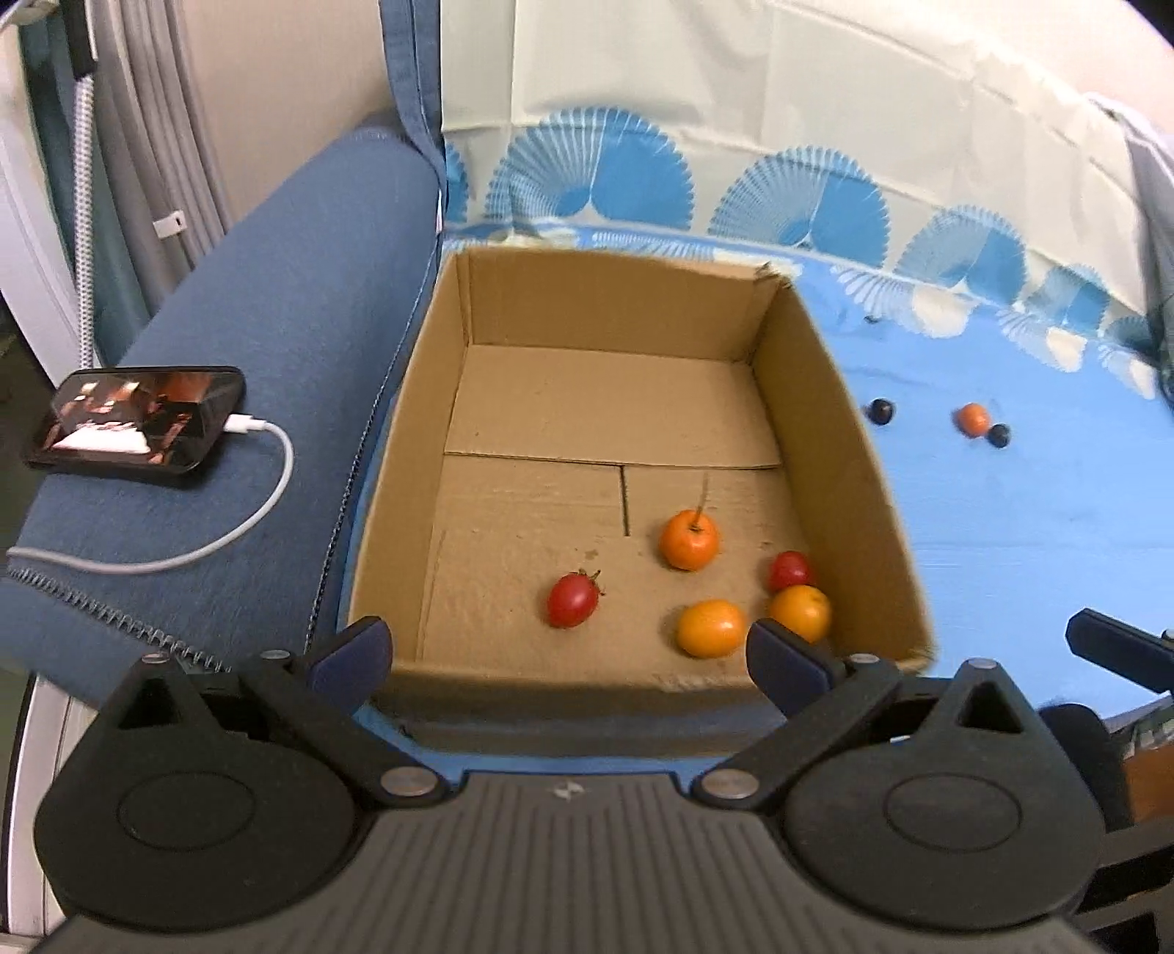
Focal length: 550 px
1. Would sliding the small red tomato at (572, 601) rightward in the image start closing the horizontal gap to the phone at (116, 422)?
no
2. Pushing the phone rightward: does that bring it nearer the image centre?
yes
